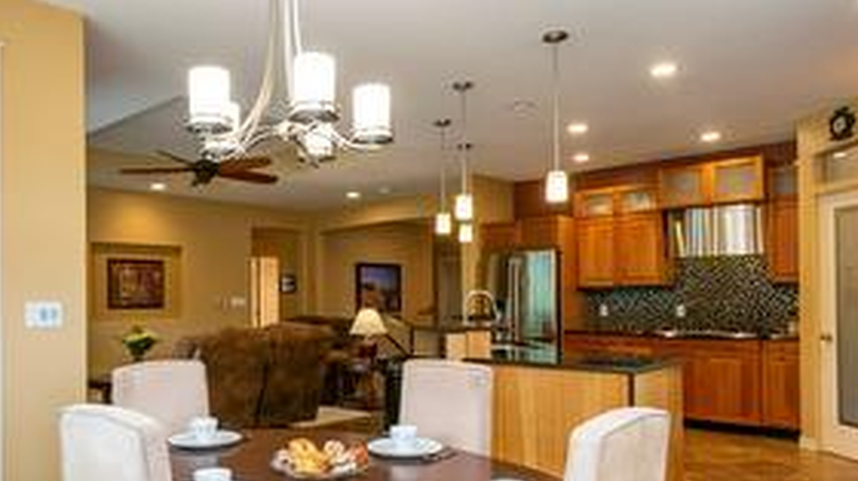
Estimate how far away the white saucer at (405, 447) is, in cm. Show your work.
Edges: (367, 448), (444, 448)
Physical size ≈ 25.5 cm
Apparent size = 444 - 367 = 77 px
Focal length ≈ 700 px
Distance from the camera = focal length · physical size / apparent size = 700 · 25.5 / 77 = 231.8 cm
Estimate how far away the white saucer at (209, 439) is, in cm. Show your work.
Edges: (167, 441), (243, 436)
Physical size ≈ 26.5 cm
Apparent size = √((243 - 167)² + (441 - 436)²) = 76 px
Distance from the camera = focal length · physical size / apparent size = 700 · 26.5 / 76 = 244.1 cm
